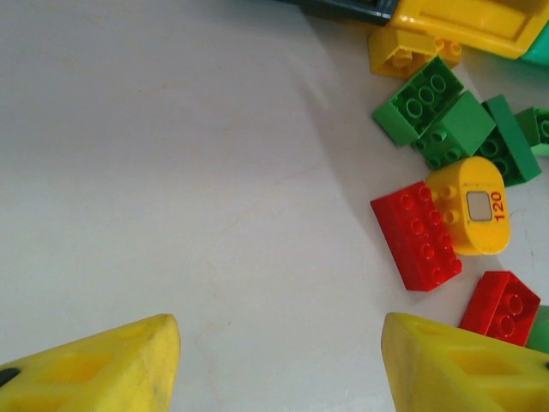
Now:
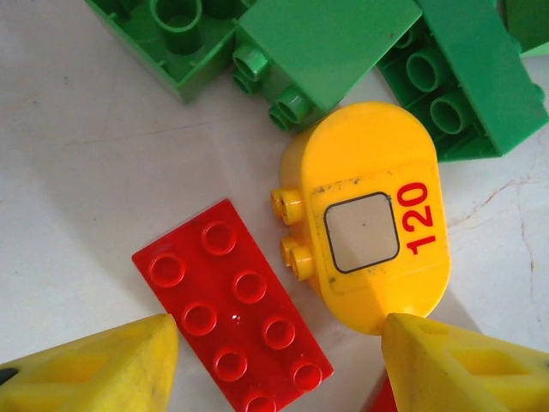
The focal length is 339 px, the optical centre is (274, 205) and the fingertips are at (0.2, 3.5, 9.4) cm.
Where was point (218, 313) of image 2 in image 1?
[424, 226]
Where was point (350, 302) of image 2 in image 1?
[474, 233]
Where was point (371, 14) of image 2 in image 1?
[481, 122]
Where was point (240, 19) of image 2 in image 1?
[442, 119]
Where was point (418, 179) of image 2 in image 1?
[498, 191]
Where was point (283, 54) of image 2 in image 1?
[455, 132]
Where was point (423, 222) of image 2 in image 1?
[500, 209]
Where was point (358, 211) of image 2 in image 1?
[477, 197]
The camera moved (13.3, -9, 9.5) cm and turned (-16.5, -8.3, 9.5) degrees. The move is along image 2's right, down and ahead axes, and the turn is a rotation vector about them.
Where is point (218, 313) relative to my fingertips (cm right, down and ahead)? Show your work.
In image 1: (424, 226)
Lens distortion: small
With the camera's turn undone = (424, 226) rotated by (16.5, 8.3, -9.5) degrees = (487, 92)
Parallax in x = 487 - 218 = 269 px
Pixels from centre = 487 - 274 = 213 px
Depth = (focal length · move right - pixels from centre · move ahead) / parallax = (339 · 13.3 - 213 · 9.5) / 269 = (4508.7 - 2023.5) / 269 = 2485.2 / 269 = 9.2 cm
Right of the camera = (x - centre x) · depth / focal length = (218 - 274) · 9.2 / 339 = -1.5 cm
Down from the camera = (y - centre y) · depth / focal length = (313 - 205) · 9.2 / 339 = 2.9 cm
Offset = (right, down, depth) - fingertips = (-1.5, 2.9, 9.2) - (0.2, 3.5, 9.4) = (-1.7, -0.6, -0.2) cm
Between the fingers? yes
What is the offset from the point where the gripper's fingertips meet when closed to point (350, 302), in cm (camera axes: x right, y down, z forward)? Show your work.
In image 1: (474, 233)
Lens distortion: small
With the camera's turn undone = (474, 233) rotated by (16.5, 8.3, -9.5) degrees = (549, 89)
Parallax in y = 89 - 302 = -213 px
Pixels from centre = 89 - 205 = -116 px
Depth = (focal length · move down - pixels from centre · move ahead) / parallax = (339 · (-9) - (-116) · 9.5) / (-213) = (-3051 - (-1102)) / (-213) = -1949 / (-213) = 9.2 cm
Right of the camera = (x - centre x) · depth / focal length = (350 - 274) · 9.2 / 339 = 2.1 cm
Down from the camera = (y - centre y) · depth / focal length = (302 - 205) · 9.2 / 339 = 2.6 cm
Offset = (right, down, depth) - fingertips = (2.1, 2.6, 9.2) - (0.2, 3.5, 9.4) = (1.9, -0.9, -0.2) cm
Between the fingers? yes
